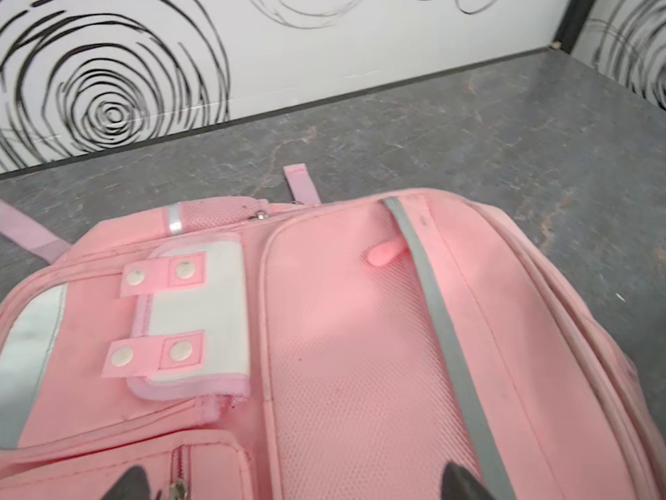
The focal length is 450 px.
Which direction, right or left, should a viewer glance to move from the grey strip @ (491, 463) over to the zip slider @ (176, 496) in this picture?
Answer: Left.
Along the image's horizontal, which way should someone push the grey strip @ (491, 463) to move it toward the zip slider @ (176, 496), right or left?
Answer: Left.
